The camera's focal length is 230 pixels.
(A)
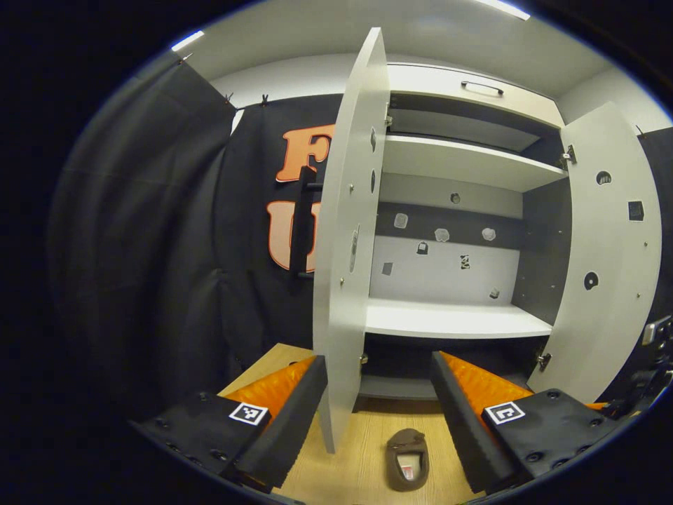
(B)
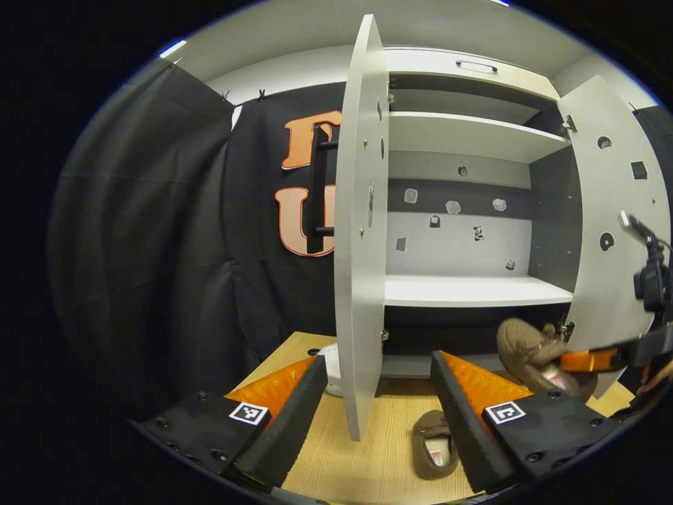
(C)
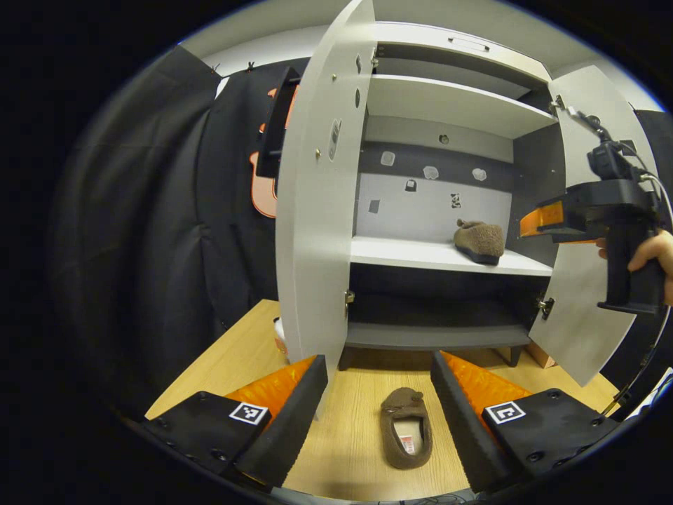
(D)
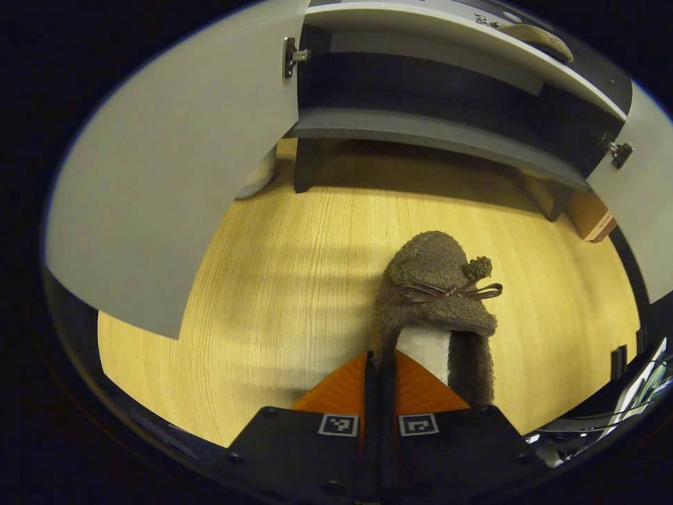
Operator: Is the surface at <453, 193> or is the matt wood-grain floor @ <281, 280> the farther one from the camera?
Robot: the surface at <453, 193>
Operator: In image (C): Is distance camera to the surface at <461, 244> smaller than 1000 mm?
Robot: yes
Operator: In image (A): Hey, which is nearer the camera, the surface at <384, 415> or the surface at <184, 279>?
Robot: the surface at <384, 415>
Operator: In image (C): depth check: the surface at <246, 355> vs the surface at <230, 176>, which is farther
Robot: the surface at <230, 176>
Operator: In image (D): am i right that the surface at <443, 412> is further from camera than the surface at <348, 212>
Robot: no
